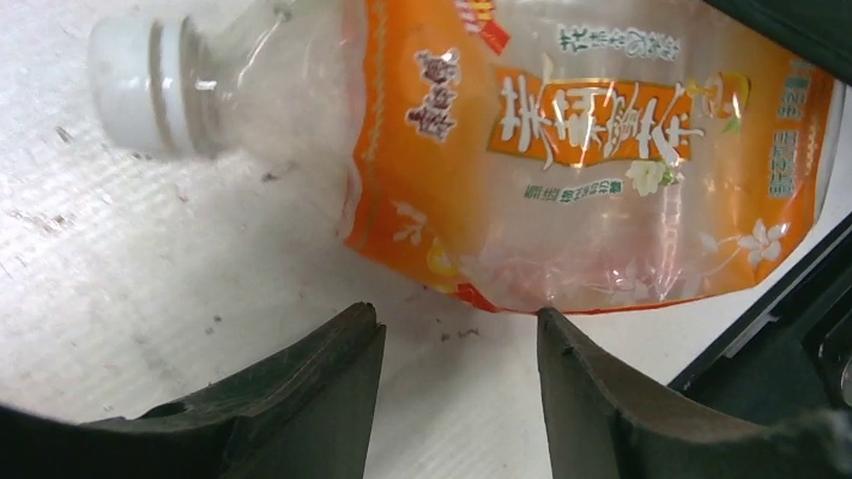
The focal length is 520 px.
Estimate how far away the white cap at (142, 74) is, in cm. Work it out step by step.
Actual span ~ 3.4 cm
Edges: (142, 150), (143, 17)
Span in pixels = sqrt((143 - 142)**2 + (150 - 17)**2) = 133 px
Distance from the camera = focal length * actual span / span in pixels = 520 * 3.4 / 133 = 13.3 cm
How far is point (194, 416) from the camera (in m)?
0.069
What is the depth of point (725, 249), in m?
0.147
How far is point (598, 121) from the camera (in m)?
0.126
